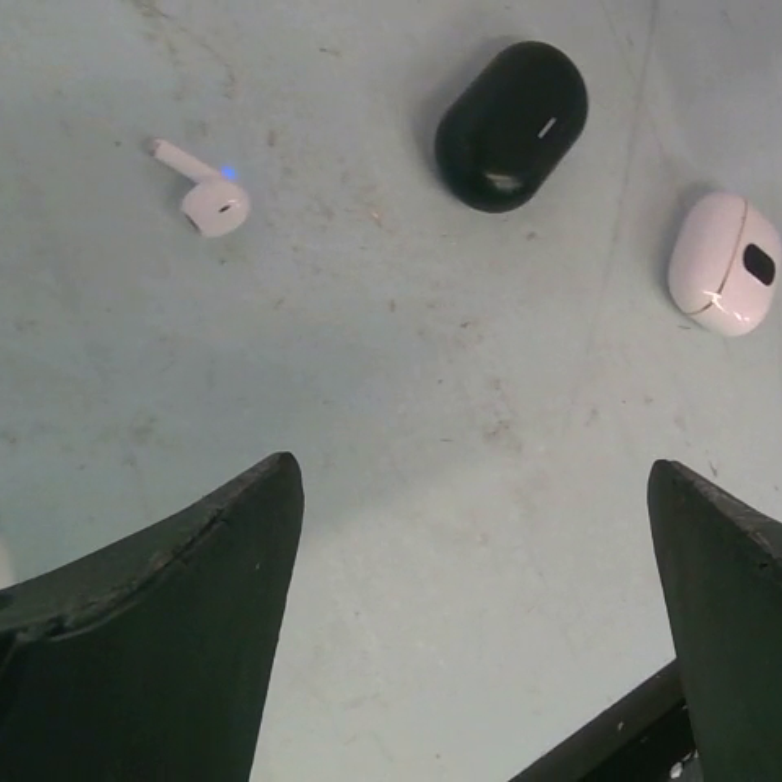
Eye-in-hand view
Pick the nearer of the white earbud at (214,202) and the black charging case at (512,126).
the white earbud
